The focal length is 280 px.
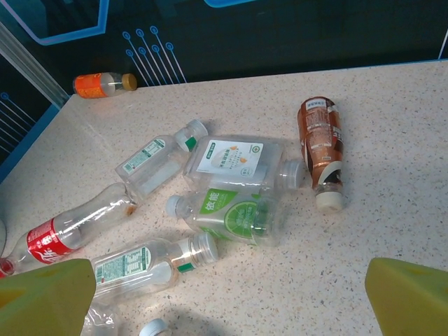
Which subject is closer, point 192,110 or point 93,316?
point 93,316

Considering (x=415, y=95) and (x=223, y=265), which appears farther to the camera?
(x=415, y=95)

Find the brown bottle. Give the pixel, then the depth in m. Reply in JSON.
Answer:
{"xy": [322, 150], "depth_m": 0.358}

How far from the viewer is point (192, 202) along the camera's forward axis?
36.8 cm

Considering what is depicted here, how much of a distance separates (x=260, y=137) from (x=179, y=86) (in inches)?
10.95

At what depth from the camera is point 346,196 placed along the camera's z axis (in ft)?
1.190

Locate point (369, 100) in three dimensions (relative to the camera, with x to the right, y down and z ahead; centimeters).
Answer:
(23.6, -11.5, 44.6)

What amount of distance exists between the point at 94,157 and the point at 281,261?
443 millimetres

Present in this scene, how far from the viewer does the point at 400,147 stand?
38.0 centimetres

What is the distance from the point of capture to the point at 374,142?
398 millimetres

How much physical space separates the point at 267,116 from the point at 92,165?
366mm

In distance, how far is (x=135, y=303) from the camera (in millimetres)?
361

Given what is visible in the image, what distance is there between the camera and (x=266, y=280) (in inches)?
12.98

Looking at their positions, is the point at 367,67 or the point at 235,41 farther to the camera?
the point at 235,41

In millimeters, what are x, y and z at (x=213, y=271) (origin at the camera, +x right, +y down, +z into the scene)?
(-15, 132, 356)

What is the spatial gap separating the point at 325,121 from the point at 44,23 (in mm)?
665

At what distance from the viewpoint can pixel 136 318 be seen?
1.148ft

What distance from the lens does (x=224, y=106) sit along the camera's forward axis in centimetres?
54.7
